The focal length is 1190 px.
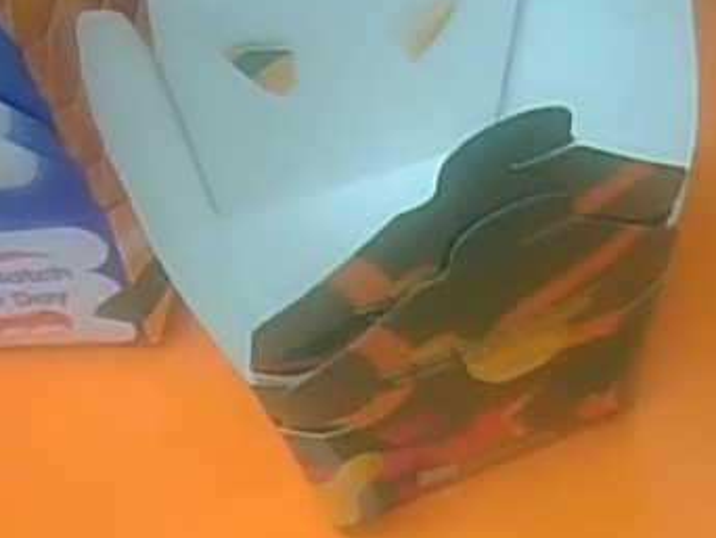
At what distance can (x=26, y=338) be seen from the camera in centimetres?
36.6

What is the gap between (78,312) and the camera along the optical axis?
0.357m

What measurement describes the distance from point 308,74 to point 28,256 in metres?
0.094

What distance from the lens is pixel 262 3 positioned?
303mm

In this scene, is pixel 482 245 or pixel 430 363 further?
pixel 430 363

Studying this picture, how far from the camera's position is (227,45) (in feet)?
1.011

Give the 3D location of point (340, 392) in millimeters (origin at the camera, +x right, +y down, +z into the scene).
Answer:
(-4, 27, 259)

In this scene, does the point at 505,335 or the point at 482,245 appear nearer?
the point at 482,245

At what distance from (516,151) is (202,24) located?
0.123 meters

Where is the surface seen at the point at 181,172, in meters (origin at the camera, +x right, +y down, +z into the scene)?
(-0.049, -0.027, 0.332)

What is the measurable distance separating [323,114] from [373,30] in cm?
3.0

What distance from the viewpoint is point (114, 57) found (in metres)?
0.293

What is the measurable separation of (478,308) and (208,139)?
0.113 m

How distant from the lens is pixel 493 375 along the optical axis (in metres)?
0.271

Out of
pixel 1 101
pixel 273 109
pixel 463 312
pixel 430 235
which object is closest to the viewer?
pixel 430 235

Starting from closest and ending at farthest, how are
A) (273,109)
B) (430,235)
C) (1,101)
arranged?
(430,235) → (1,101) → (273,109)

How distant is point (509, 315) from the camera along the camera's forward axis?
25.3 centimetres

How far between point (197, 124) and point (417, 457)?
4.23 inches

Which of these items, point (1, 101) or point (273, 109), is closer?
point (1, 101)

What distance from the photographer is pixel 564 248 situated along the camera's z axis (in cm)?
24.0

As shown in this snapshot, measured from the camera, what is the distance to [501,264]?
23.5cm

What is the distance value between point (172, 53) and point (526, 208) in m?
0.120

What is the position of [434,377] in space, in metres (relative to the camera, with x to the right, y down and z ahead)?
(0.017, 0.024, 0.262)
